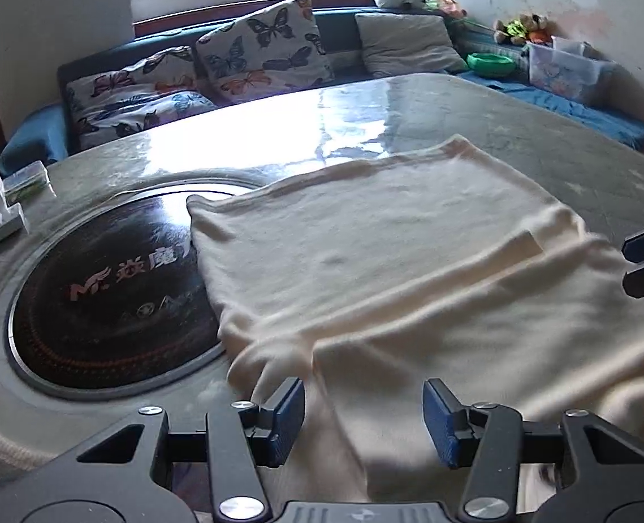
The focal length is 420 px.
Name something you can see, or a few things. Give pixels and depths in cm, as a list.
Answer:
- blue sofa [578,103]: 172.8 cm
- cream garment [419,273]: 25.7 cm
- dark round inset plate [108,295]: 27.3 cm

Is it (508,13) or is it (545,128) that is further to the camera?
(508,13)

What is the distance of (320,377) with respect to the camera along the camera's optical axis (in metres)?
0.180

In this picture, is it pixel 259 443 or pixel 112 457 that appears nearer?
pixel 112 457

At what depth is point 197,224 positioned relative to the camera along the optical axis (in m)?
0.319

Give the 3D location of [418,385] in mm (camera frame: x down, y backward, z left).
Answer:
(56, -180, -43)

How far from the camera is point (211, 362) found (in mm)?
221

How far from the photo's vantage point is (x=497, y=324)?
0.674 ft

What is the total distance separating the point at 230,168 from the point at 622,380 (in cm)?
38.3

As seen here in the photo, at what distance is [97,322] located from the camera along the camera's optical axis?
25.2 cm

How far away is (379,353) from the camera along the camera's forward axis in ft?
0.613

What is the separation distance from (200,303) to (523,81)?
2347 mm

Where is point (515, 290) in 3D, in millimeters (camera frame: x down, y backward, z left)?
(16, -222, -111)

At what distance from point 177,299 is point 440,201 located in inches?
8.40

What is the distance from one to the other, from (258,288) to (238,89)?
6.044 ft

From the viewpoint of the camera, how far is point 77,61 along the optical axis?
1.604 m

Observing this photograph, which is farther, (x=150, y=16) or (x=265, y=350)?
(x=150, y=16)

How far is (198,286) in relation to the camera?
27.5 cm
